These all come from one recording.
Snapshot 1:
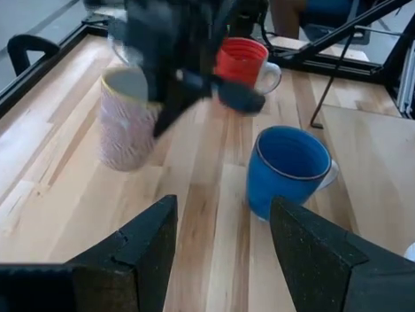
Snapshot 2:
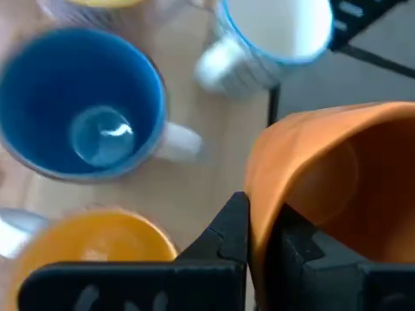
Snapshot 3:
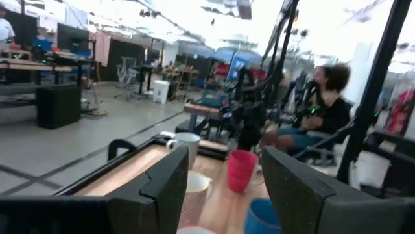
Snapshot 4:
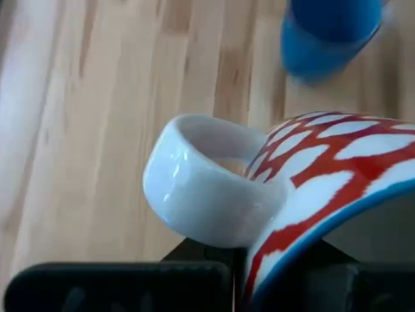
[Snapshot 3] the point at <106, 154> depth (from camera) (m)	2.55
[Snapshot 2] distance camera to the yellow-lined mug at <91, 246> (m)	0.15
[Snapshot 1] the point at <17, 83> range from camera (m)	0.49
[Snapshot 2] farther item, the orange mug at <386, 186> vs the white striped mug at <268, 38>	white striped mug
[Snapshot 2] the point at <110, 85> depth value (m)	0.21
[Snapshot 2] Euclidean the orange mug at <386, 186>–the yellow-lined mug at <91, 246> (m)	0.16
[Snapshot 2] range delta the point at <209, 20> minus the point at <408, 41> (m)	-1.09
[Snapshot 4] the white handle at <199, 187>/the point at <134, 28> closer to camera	white handle at <199, 187>
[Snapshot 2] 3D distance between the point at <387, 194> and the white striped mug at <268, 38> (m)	0.13
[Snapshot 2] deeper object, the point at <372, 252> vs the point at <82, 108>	point at <82, 108>
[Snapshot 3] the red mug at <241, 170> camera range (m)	0.58
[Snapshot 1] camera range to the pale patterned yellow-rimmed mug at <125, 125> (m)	0.31
